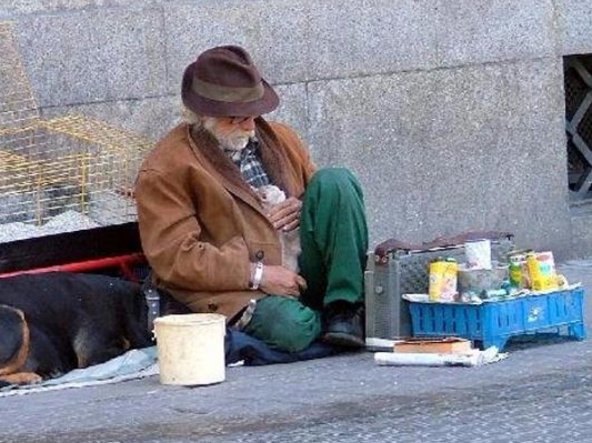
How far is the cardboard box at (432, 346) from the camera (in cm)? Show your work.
Edge pixels: (394, 345), (472, 345)
Real size ≈ 29.1 cm
Size in the image = 472 − 394 = 78 px
Focal length ≈ 3620 px
Distance from the camera = focal length × real size ÷ size in the image = 3620 × 29.1 ÷ 78 = 1350.5 cm
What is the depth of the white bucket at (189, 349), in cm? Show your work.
Edge pixels: (190, 313), (189, 386)
Real size ≈ 25.8 cm
Size in the image = √((190 − 189)² + (386 − 313)²) = 73 px
Distance from the camera = focal length × real size ÷ size in the image = 3620 × 25.8 ÷ 73 = 1279.4 cm
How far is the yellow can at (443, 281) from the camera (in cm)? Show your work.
Edge pixels: (443, 260), (443, 302)
Real size ≈ 16.0 cm
Size in the image = 302 − 260 = 42 px
Distance from the camera = focal length × real size ÷ size in the image = 3620 × 16.0 ÷ 42 = 1379.0 cm
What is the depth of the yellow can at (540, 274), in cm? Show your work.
Edge pixels: (538, 252), (545, 291)
Real size ≈ 15.4 cm
Size in the image = √((545 − 538)² + (291 − 252)²) = 40 px
Distance from the camera = focal length × real size ÷ size in the image = 3620 × 15.4 ÷ 40 = 1393.7 cm
